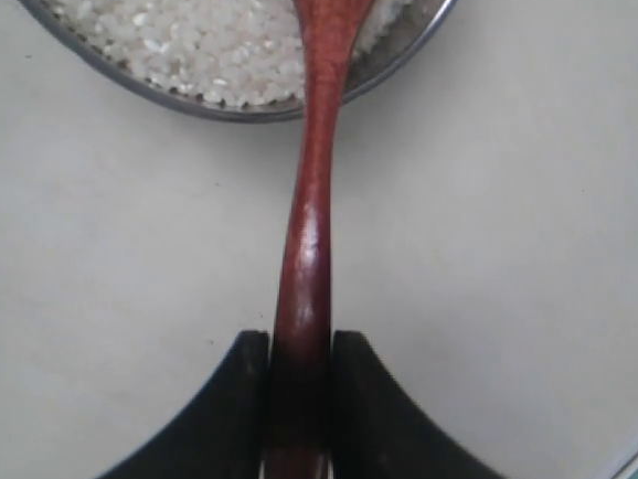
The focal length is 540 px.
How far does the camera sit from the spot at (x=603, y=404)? 466 mm
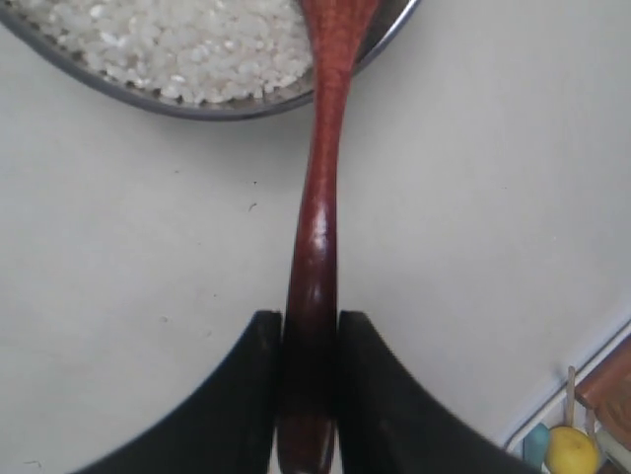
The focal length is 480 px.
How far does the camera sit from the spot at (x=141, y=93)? 127 mm
